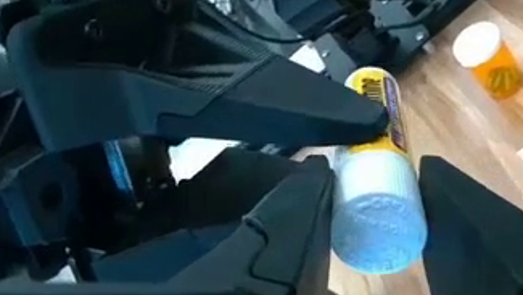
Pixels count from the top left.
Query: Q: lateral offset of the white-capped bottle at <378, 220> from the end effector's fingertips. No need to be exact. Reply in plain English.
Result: Looks like 2mm to the left.
